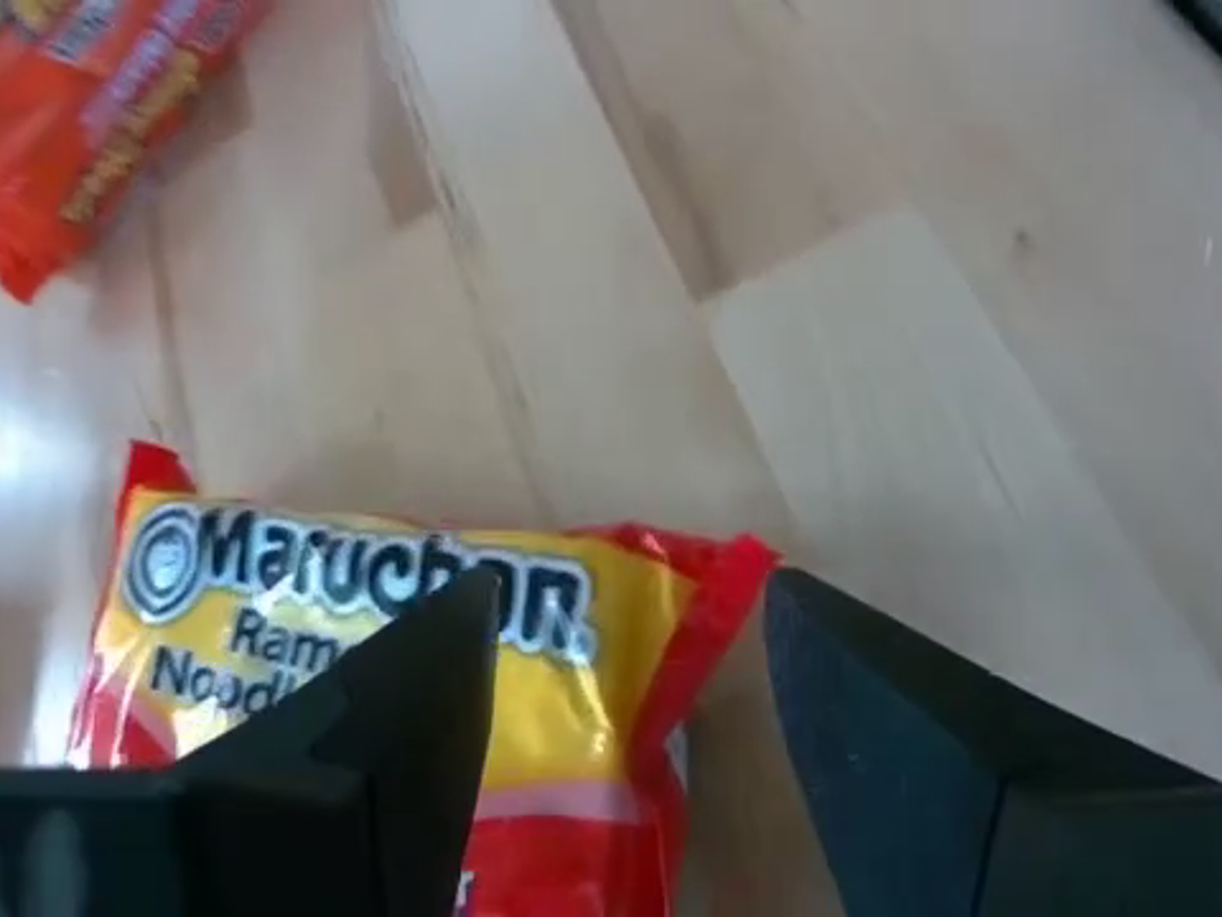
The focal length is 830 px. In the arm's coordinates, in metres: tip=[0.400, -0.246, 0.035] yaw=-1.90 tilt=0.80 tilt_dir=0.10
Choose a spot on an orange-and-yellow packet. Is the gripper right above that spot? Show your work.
Orange-and-yellow packet: at (602, 727)
Where the gripper would land: (674, 626)
Gap right in the image ≈ -0.010 m
Gap up in the image ≈ -0.015 m
Image right, in the arm's axes = (cos(yaw), sin(yaw)) = (cos(-1.90), sin(-1.90)) = (-0.323, -0.946)
Image up, in the arm's axes = (-sin(yaw), cos(yaw)) = (0.946, -0.323)
Move = gap right * image right + gap up * image up = -0.010 * (-0.323, -0.946) + (-0.015) * (0.946, -0.323) = (-0.011, 0.014) m
Goal = tip + move = (0.400, -0.246) + (-0.011, 0.014) = (0.389, -0.232) m
Distance to move = sqrt((-0.011)^2 + 0.014^2) = 0.018 m
Lined up (within 0.02 m)? 0.018 < 0.02, so yes
